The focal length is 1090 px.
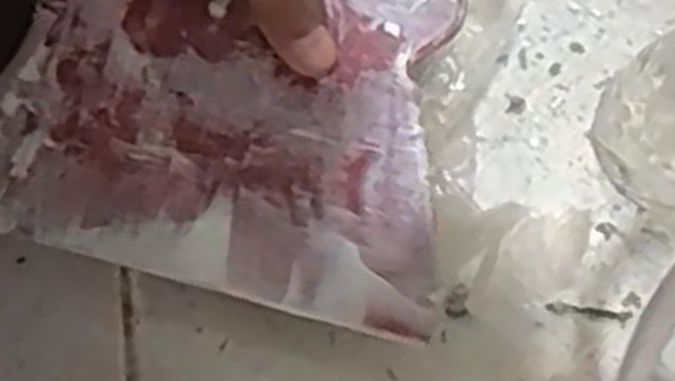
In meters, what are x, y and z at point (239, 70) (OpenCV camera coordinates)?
(-0.033, -0.040, 0.367)

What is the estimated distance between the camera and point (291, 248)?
14.65 inches

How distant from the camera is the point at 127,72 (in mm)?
369

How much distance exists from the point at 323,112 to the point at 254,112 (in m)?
0.023

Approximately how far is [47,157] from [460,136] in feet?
0.534

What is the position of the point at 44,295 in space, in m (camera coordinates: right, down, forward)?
(-0.116, 0.041, 0.429)

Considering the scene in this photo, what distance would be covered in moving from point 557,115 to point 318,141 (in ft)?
0.450

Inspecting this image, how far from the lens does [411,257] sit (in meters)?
0.371

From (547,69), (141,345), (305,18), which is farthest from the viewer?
(547,69)

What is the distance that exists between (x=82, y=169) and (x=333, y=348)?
0.124 metres

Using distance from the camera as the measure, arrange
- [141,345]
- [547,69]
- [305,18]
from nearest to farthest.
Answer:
[305,18]
[141,345]
[547,69]

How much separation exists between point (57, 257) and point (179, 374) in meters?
0.068

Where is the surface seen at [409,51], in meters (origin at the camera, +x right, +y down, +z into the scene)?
(0.024, -0.046, 0.364)

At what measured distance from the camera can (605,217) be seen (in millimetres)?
450

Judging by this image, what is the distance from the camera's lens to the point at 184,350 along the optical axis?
16.79 inches

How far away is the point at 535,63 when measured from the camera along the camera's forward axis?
1.541 feet

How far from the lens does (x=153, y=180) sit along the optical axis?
1.221 feet

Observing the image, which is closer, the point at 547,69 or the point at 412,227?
the point at 412,227

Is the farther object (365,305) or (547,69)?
(547,69)

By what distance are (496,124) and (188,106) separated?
0.484ft

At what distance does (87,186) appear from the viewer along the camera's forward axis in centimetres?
37.3

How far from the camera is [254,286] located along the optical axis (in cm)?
37.4

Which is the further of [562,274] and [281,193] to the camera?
[562,274]
